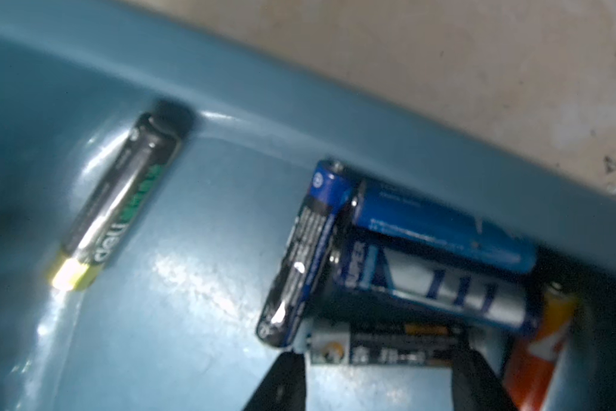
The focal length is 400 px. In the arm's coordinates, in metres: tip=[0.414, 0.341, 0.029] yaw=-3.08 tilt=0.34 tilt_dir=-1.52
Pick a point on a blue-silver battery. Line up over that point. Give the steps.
Blue-silver battery: at (398, 214)
Spot straight below the gripper: (378, 363)
Error right in the picture ≈ 0.003 m
Error up in the picture ≈ 0.038 m
Picture right, in the arm's axes = (cos(yaw), sin(yaw)) = (cos(-3.08), sin(-3.08)) = (-0.998, -0.062)
Picture up, in the arm's axes = (-sin(yaw), cos(yaw)) = (0.062, -0.998)
Move = error right × picture right + error up × picture up = 0.003 × (-0.998, -0.062) + 0.038 × (0.062, -0.998) = (-0.001, -0.038) m
Goal = tip + move = (0.414, 0.341) + (-0.001, -0.038) = (0.413, 0.303) m
Length of the move = √((-0.001)² + (-0.038)²) = 0.038 m
Lined up before moving (within 0.02 m)? 0.038 ≥ 0.02, so no
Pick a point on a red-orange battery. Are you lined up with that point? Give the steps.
Red-orange battery: at (533, 358)
Spot straight below the gripper: (378, 363)
Error right in the picture ≈ 0.037 m
Error up in the picture ≈ 0.004 m
Picture right, in the arm's axes = (cos(yaw), sin(yaw)) = (cos(-3.08), sin(-3.08)) = (-0.998, -0.062)
Picture up, in the arm's axes = (-sin(yaw), cos(yaw)) = (0.062, -0.998)
Move = error right × picture right + error up × picture up = 0.037 × (-0.998, -0.062) + 0.004 × (0.062, -0.998) = (-0.037, -0.006) m
Goal = tip + move = (0.414, 0.341) + (-0.037, -0.006) = (0.377, 0.335) m
Length of the move = √((-0.037)² + (-0.006)²) = 0.037 m
Lined up (within 0.02 m)? 0.037 ≥ 0.02, so no
